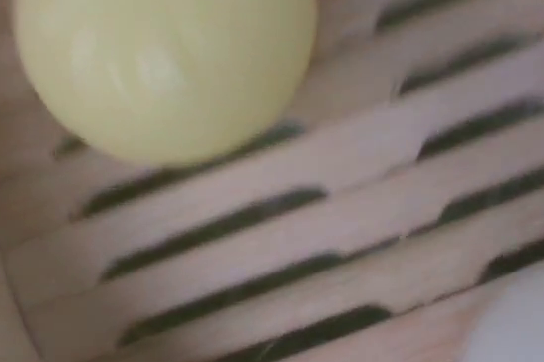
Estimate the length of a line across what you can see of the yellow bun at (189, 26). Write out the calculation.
True size ≈ 5.7 cm
Endpoints: (12, 26), (317, 26)
Apparent size = 317 - 12 = 305 px
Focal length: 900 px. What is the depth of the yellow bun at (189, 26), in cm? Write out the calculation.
Distance = focal length · true size / apparent size = 900 · 5.7 / 305 = 16.8 cm
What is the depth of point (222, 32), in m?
0.167
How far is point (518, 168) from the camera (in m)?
0.199
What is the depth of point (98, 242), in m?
0.203
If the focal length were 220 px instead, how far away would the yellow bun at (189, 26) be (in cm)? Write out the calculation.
Distance = focal length · true size / apparent size = 220 · 5.7 / 305 = 4.1 cm
